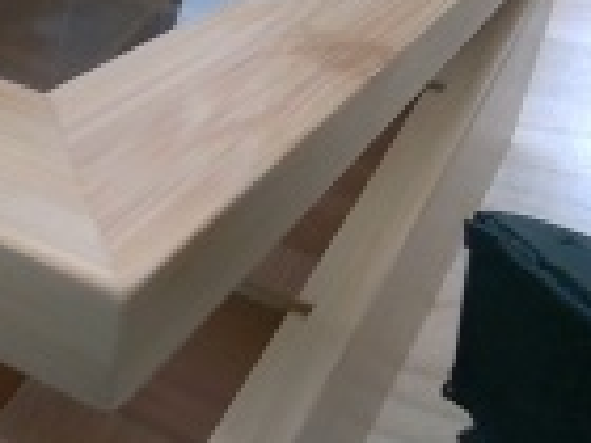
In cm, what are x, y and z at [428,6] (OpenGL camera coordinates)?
(1.9, 3.2, -14.1)

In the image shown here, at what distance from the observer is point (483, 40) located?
0.741 feet

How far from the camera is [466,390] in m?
0.102

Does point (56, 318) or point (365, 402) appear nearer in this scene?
point (56, 318)

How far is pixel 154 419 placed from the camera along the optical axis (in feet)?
0.739

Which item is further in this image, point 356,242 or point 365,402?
point 365,402

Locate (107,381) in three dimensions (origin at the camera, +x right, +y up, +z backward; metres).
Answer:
(-0.014, -0.012, -0.066)

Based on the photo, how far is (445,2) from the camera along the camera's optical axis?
147 millimetres

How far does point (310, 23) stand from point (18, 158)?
58 mm

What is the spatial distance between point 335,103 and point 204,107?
0.014 meters

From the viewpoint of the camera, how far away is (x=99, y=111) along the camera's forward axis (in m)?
0.083

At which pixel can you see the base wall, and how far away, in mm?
(348,343), 156 mm

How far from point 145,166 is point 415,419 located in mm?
173

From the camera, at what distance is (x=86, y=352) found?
65 millimetres

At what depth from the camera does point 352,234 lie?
0.567 feet

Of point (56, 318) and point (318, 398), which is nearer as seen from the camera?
point (56, 318)

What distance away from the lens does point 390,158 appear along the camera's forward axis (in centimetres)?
19.0
